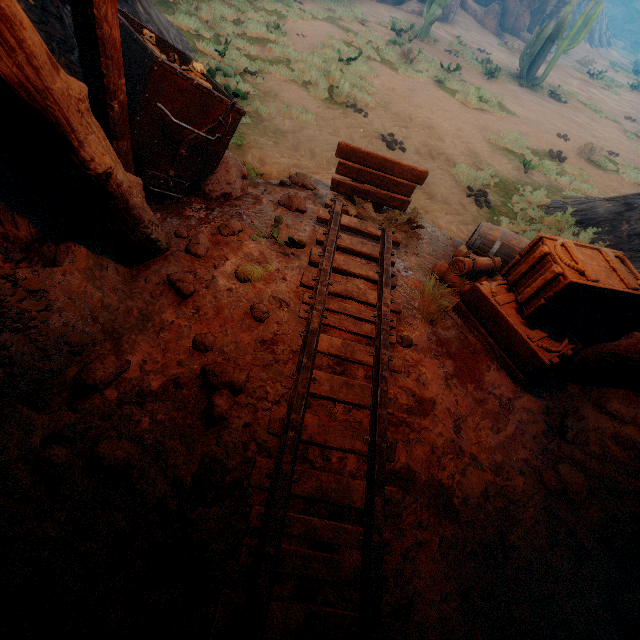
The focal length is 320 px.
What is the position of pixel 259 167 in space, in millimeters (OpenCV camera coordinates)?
(-959, -2418, 5074)

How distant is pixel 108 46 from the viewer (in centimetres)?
230

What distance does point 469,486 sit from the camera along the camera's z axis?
2.69 meters

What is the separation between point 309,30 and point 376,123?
6.24 metres

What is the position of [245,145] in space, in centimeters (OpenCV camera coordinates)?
(-124, -290, 532)

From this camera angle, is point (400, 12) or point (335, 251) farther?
point (400, 12)

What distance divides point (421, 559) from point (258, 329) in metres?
2.21

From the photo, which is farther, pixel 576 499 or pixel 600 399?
pixel 600 399

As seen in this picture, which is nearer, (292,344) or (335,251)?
(292,344)

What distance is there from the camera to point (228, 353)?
2.81 metres

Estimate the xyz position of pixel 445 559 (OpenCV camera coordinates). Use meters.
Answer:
(0.92, 1.76, 2.35)

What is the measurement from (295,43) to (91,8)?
1028 centimetres

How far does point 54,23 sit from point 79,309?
3608mm

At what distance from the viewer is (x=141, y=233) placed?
274 cm

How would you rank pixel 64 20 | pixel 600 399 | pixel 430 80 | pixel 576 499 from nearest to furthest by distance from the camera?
pixel 576 499, pixel 600 399, pixel 64 20, pixel 430 80

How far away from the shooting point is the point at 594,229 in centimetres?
570

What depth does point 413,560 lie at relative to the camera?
228 cm

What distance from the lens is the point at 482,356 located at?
3543mm

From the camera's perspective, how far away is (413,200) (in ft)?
19.8

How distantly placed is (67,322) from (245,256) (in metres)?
1.72

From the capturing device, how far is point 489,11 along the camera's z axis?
68.9ft

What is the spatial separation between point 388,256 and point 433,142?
586 cm

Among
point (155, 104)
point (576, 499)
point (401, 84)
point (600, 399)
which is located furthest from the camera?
point (401, 84)
